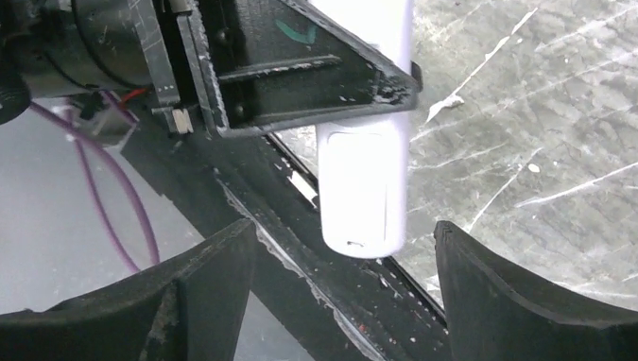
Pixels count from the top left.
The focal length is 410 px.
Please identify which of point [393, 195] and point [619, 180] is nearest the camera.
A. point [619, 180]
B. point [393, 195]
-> B
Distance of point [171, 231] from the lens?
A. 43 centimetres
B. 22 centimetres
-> A
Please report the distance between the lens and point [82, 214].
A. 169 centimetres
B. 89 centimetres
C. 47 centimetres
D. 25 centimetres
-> C
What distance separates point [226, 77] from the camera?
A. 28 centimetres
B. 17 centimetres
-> B
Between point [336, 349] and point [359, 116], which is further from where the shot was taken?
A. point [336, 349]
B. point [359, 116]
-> A
